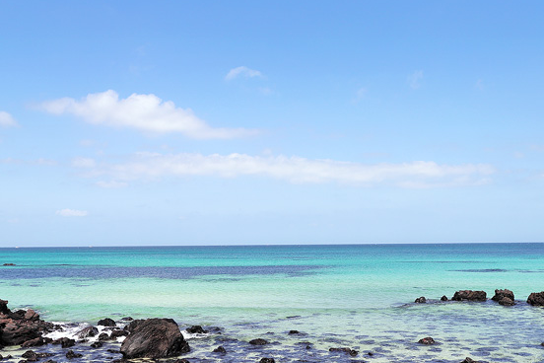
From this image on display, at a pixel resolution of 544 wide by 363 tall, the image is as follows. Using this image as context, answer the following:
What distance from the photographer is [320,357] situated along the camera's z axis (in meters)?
18.1

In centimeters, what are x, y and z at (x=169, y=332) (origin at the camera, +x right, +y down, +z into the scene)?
(-435, 648, 1970)

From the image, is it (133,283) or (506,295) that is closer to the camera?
(506,295)

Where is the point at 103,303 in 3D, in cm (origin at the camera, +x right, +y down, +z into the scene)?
(-1360, 999, 3804)

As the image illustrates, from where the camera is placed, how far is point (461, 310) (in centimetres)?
3195

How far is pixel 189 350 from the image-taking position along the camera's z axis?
1988 centimetres

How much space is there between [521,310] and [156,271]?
59.6 meters

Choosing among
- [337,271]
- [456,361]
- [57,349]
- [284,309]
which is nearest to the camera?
[456,361]

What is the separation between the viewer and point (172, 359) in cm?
1858

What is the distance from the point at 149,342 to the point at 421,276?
49813 mm

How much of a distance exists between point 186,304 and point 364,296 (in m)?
15.2

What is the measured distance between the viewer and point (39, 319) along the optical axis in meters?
29.5

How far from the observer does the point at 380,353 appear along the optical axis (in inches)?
730

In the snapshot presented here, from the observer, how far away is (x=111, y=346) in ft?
70.5

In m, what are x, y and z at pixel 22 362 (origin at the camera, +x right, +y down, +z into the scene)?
(-9.71, 7.10, 18.40)

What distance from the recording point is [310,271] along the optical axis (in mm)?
73100

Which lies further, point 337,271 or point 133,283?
point 337,271

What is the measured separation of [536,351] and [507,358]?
228 centimetres

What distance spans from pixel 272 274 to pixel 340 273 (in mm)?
10204

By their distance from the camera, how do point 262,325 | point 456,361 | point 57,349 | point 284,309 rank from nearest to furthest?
point 456,361 → point 57,349 → point 262,325 → point 284,309

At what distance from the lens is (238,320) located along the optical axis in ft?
92.8

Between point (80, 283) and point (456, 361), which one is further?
point (80, 283)

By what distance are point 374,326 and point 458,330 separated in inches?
177
